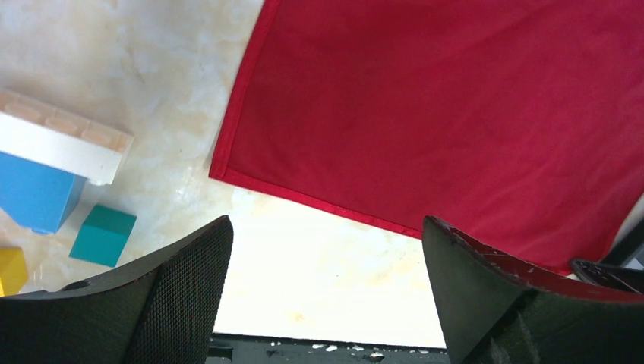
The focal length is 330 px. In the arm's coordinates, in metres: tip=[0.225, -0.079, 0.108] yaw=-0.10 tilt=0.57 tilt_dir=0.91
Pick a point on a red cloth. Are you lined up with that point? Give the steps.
Red cloth: at (450, 109)
Spot straight below the gripper: (284, 160)
Offset right in the image: about 0.132 m
Offset up in the image: about 0.029 m
Image right, in the arm's axes = (cos(yaw), sin(yaw)) = (cos(-0.10), sin(-0.10)) = (0.995, -0.100)
Image up, in the arm's axes = (-sin(yaw), cos(yaw)) = (0.100, 0.995)
Move = offset right * image right + offset up * image up = 0.132 * (0.995, -0.100) + 0.029 * (0.100, 0.995) = (0.134, 0.016) m
Goal = tip + move = (0.225, -0.079) + (0.134, 0.016) = (0.359, -0.063) m
Distance to move = sqrt(0.134^2 + 0.016^2) = 0.135 m
Lined up (within 0.02 m)? 0.135 >= 0.02, so no
